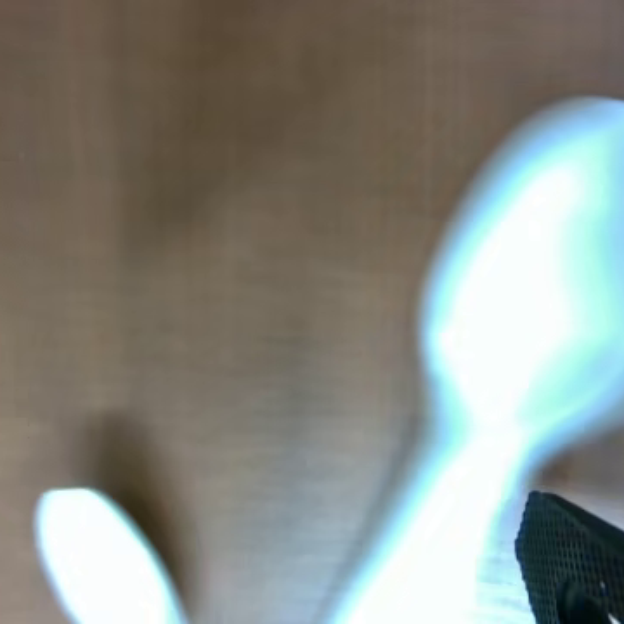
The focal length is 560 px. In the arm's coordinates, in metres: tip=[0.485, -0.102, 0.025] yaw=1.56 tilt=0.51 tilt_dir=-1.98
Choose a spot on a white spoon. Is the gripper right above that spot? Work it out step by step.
White spoon: at (585, 274)
Going straight down, the gripper lands at: (323, 429)
Offset right in the image ≈ 0.047 m
Offset up in the image ≈ 0.041 m
Image right, in the arm's axes = (cos(yaw), sin(yaw)) = (cos(1.56), sin(1.56)) = (0.011, 1.000)
Image up, in the arm's axes = (-sin(yaw), cos(yaw)) = (-1.000, 0.011)
Move = offset right * image right + offset up * image up = 0.047 * (0.011, 1.000) + 0.041 * (-1.000, 0.011) = (-0.040, 0.047) m
New position = tip + move = (0.485, -0.102) + (-0.040, 0.047) = (0.445, -0.055) m
Distance to move = sqrt((-0.040)^2 + 0.047^2) = 0.062 m
Lined up (within 0.02 m)? 0.062 >= 0.02, so no
